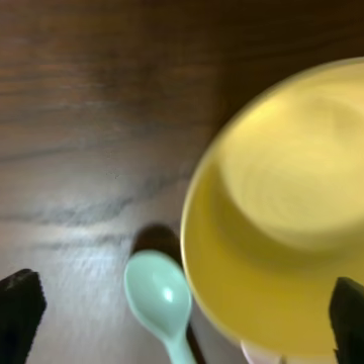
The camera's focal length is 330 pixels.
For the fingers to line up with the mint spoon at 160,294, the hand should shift 11 mm to the left.
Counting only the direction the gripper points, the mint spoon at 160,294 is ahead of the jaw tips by 56 mm.
